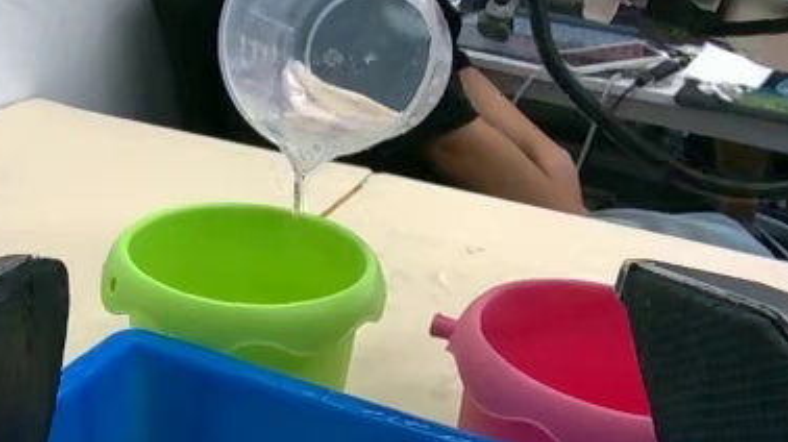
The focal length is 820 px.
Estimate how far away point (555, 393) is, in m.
0.268
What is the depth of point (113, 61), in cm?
97.0
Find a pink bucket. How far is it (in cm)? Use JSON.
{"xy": [591, 420], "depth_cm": 26.1}
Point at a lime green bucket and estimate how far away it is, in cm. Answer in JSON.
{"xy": [309, 276], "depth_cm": 37.4}
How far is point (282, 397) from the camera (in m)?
0.275
